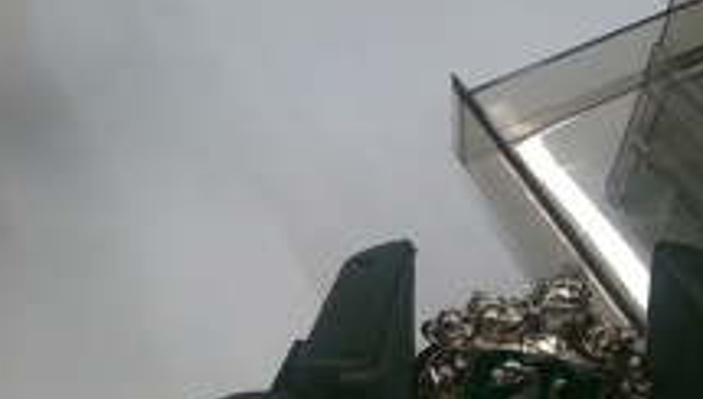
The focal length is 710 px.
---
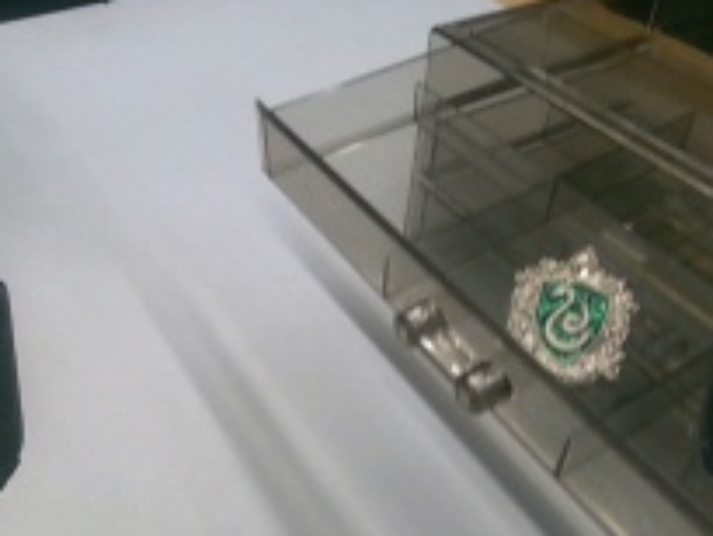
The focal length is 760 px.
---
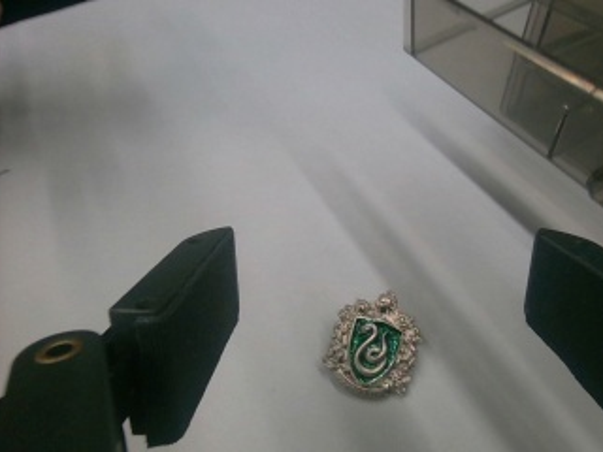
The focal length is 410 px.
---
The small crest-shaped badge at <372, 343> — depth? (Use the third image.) 0.152 meters
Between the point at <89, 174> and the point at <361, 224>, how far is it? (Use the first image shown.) 0.111 meters
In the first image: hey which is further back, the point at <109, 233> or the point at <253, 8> the point at <253, 8>
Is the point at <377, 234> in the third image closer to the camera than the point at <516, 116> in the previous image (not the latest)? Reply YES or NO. YES
